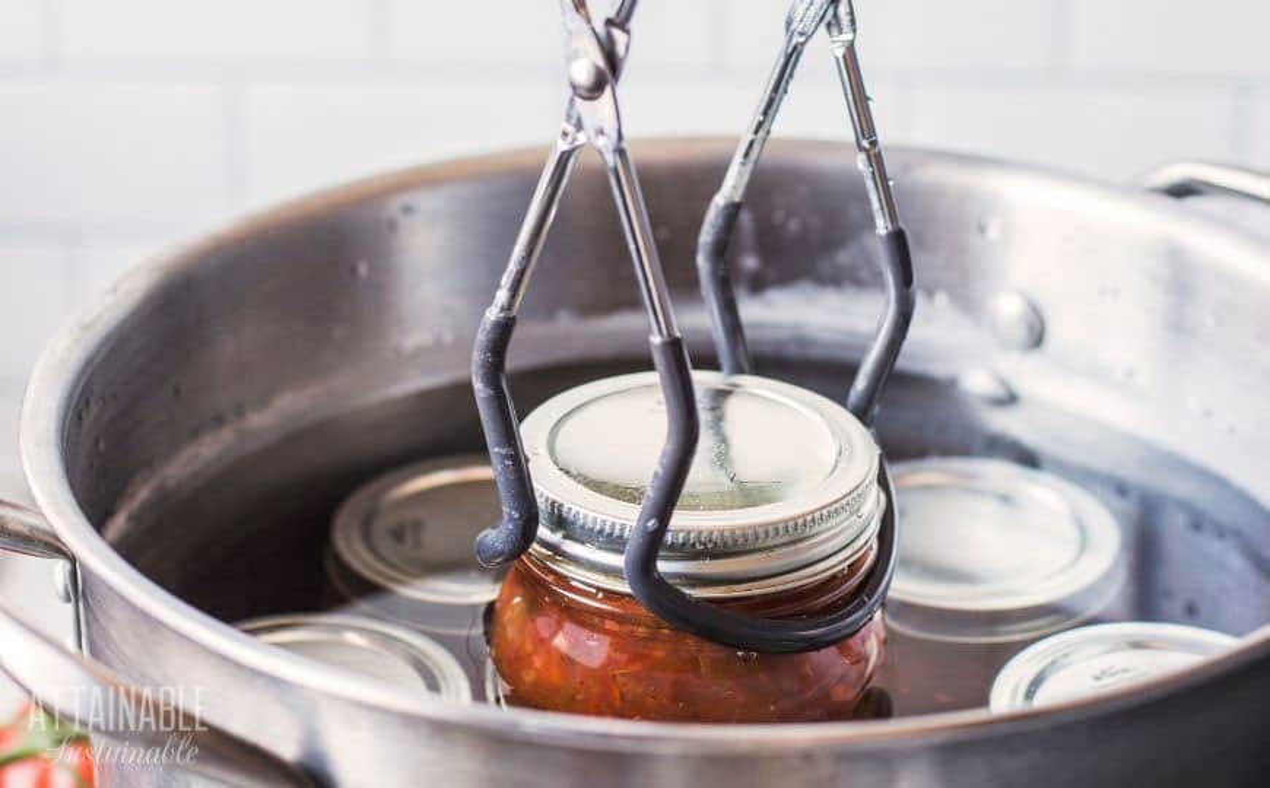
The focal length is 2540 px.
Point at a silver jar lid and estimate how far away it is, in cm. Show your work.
Position in the image: (732, 492)
Edge pixels: (530, 469), (880, 495)
Size in the image = sqrt((880 - 530)**2 + (495 - 469)**2) = 351 px
True size ~ 7.1 cm
Distance from the camera = focal length * true size / size in the image = 2540 * 7.1 / 351 = 51.4 cm
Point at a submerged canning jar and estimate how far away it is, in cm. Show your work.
Position in the image: (716, 550)
Edge pixels: (491, 641), (876, 474)
Size in the image = sqrt((876 - 491)**2 + (641 - 474)**2) = 420 px
True size ~ 8.4 cm
Distance from the camera = focal length * true size / size in the image = 2540 * 8.4 / 420 = 50.8 cm
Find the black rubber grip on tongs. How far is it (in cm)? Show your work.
Position in the image: (704, 612)
Edge pixels: (654, 340), (818, 647)
Size in the image = sqrt((818 - 654)**2 + (647 - 340)**2) = 348 px
True size ~ 6.5 cm
Distance from the camera = focal length * true size / size in the image = 2540 * 6.5 / 348 = 47.4 cm
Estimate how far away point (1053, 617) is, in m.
0.599
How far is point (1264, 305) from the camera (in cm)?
62.8
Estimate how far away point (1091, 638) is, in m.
0.589
